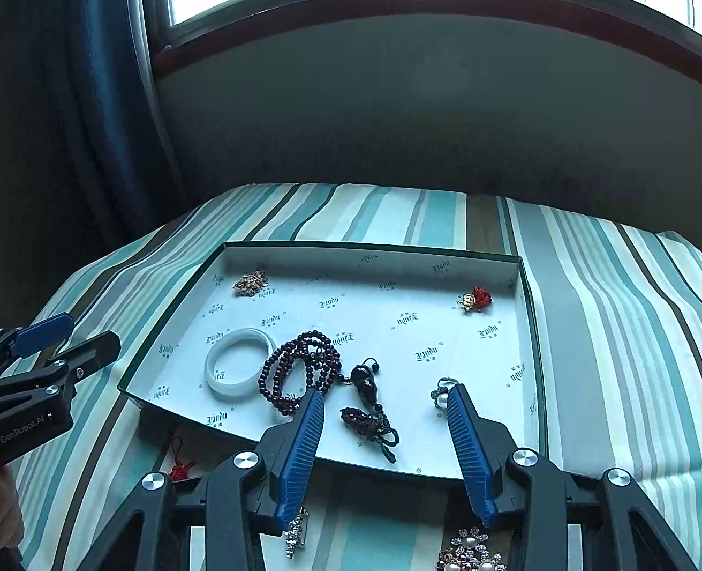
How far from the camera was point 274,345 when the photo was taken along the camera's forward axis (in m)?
0.276

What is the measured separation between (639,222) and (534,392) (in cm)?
76.0

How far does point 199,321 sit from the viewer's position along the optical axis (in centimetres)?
32.3

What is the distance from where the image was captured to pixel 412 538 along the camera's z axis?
151mm

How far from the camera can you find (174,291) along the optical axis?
0.376 metres

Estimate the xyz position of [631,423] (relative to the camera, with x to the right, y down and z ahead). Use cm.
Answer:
(21.7, 10.4, 16.8)

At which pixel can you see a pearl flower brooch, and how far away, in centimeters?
(468, 570), 12.3 centimeters

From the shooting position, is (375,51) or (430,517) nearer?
(430,517)

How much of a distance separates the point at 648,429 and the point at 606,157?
65.4cm

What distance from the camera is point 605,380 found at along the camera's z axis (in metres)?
0.204

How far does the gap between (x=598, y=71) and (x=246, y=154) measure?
88.6 cm

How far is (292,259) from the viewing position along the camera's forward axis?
0.356 meters

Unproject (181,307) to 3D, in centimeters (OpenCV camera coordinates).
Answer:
(-17.8, 1.9, 30.9)

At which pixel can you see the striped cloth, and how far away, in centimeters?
(650, 358), 20.5 centimeters

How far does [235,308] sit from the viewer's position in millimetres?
331

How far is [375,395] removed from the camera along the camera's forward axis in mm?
224

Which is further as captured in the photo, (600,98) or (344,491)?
(600,98)

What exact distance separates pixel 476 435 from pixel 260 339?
0.780 ft

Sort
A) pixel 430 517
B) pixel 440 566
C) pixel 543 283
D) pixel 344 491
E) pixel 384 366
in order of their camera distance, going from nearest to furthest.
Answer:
1. pixel 440 566
2. pixel 430 517
3. pixel 344 491
4. pixel 384 366
5. pixel 543 283
